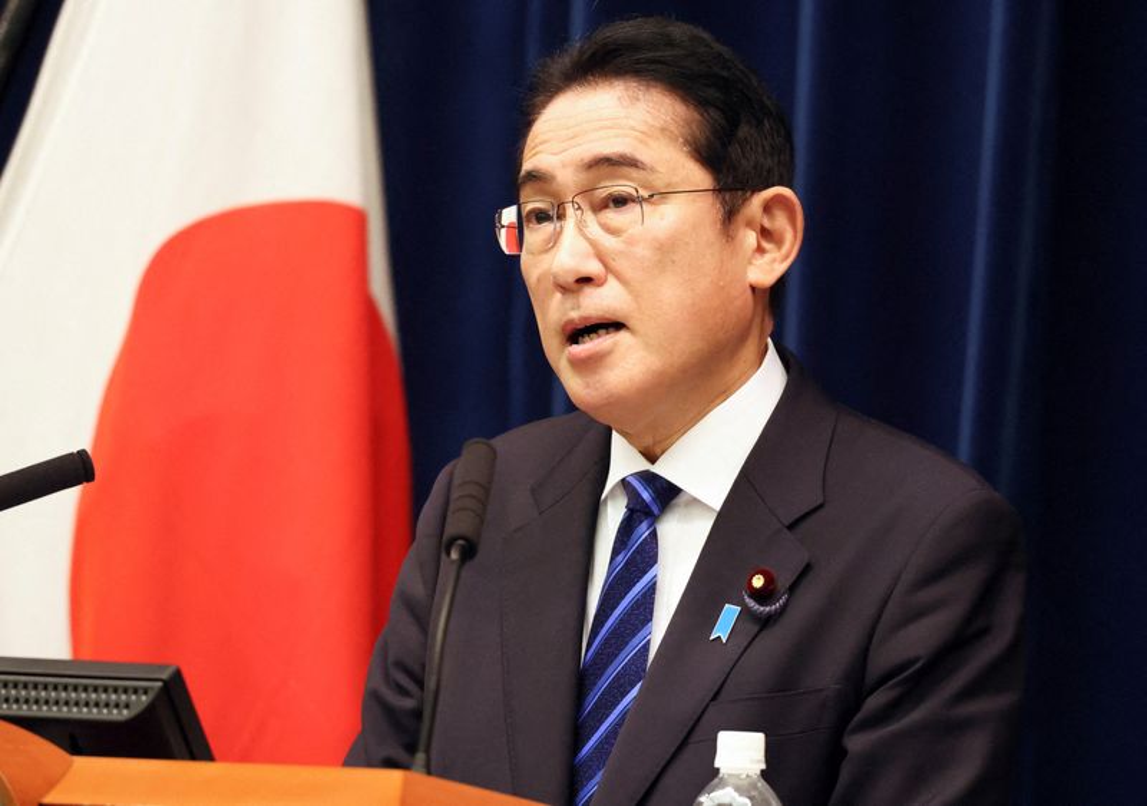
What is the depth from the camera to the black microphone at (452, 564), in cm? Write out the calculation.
Edges: (479, 438), (412, 770)
Real span parallel to the image plane ≈ 17.7 cm
Apparent span = √((479 − 412)² + (770 − 438)²) = 339 px
Focal length ≈ 8800 px
Depth = focal length × real span ÷ apparent span = 8800 × 17.7 ÷ 339 = 459.5 cm
